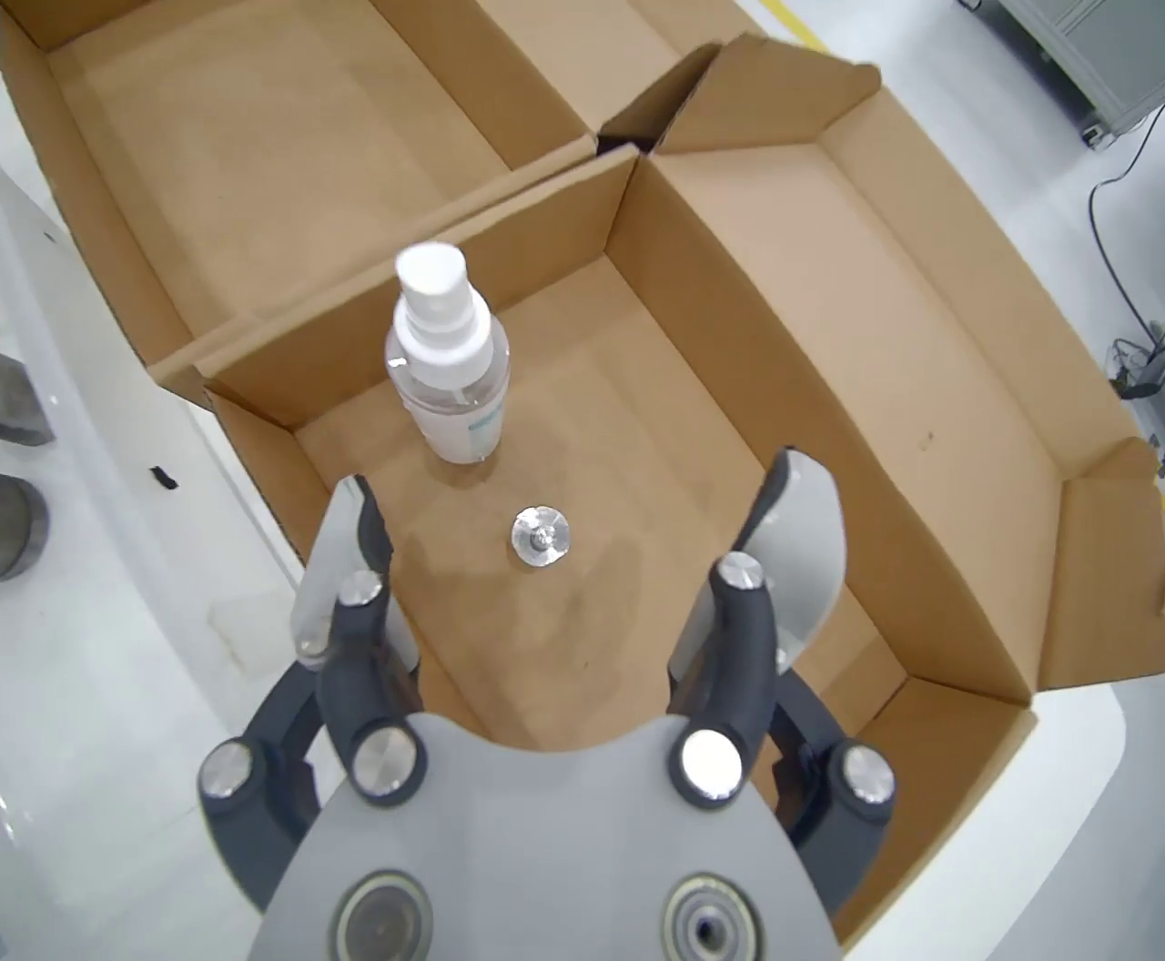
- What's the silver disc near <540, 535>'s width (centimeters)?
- Around 2.9 cm, I'd say.
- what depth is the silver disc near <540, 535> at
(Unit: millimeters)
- 218 mm or so.
